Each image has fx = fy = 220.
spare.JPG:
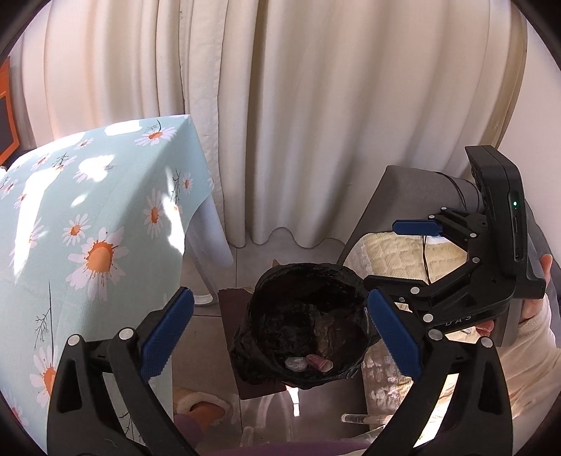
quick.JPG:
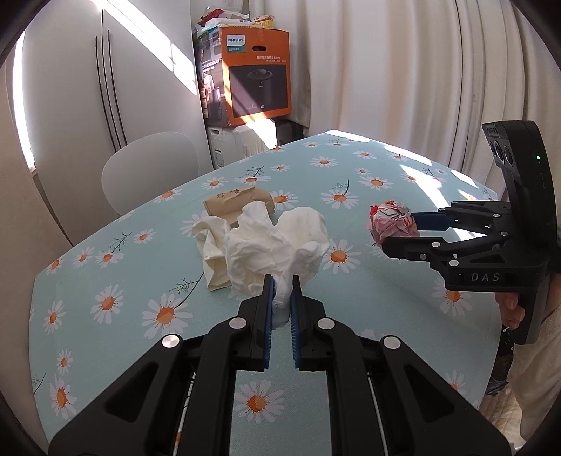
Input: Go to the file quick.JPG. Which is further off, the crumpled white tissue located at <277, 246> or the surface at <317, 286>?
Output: Looks like the surface at <317, 286>.
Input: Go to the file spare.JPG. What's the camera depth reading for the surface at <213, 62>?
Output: Roughly 44.8 cm from the viewpoint.
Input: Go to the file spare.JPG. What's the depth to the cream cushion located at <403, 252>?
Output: Roughly 59.2 cm from the viewpoint.
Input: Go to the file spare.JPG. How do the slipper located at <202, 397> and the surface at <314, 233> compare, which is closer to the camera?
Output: The slipper located at <202, 397> is nearer.
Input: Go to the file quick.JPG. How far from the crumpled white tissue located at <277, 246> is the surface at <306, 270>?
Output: Best guess: 2.2 cm.
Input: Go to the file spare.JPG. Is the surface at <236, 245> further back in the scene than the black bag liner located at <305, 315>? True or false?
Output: True.
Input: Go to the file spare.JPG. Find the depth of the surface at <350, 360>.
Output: The depth is 33.5 cm.
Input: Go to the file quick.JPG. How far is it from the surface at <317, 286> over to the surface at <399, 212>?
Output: Around 11.2 cm, point to point.
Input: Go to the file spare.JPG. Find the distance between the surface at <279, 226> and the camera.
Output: Roughly 110.7 cm from the viewpoint.
